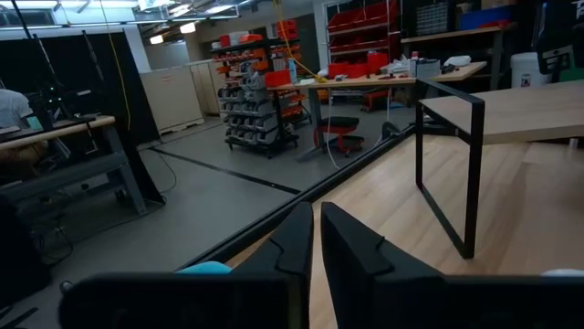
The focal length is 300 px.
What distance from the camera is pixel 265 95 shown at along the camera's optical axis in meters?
3.294

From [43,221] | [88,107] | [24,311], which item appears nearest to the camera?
[24,311]

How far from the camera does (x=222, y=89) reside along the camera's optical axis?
355.0 cm

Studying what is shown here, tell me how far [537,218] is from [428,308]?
447mm

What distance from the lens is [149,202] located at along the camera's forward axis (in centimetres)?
259.6

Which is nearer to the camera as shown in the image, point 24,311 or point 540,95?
point 540,95

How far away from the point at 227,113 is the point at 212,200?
1.478 metres

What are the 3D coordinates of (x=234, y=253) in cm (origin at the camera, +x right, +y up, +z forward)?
(-8.1, -11.7, 40.0)

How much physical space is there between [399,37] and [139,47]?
3883 millimetres

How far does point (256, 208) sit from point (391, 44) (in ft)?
11.102

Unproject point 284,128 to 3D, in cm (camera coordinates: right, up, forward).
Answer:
(-11.4, 46.1, 351.8)

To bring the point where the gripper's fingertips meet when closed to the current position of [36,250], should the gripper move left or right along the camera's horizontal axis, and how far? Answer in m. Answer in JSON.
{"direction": "left", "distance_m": 1.535}

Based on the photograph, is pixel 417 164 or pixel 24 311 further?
pixel 24 311

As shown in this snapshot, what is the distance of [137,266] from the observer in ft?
5.811

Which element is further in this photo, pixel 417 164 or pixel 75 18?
pixel 75 18

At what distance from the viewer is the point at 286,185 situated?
2.599m

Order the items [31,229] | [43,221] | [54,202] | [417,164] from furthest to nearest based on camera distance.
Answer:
1. [54,202]
2. [43,221]
3. [31,229]
4. [417,164]

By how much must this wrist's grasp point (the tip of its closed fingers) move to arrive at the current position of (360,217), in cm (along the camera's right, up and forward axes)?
(9.1, -5.6, 33.4)

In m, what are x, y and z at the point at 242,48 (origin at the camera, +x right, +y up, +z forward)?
(-0.563, 1.291, 3.216)

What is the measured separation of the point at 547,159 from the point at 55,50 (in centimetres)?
436.0

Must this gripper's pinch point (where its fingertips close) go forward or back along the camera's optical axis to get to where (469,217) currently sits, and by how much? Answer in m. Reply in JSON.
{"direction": "forward", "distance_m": 0.202}

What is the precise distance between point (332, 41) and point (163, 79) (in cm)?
281.7

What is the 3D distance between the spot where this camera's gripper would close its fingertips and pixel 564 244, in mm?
370

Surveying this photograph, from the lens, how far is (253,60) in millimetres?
3125

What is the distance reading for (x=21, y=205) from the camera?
2289mm

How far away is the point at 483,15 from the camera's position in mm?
3432

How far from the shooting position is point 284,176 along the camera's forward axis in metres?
2.817
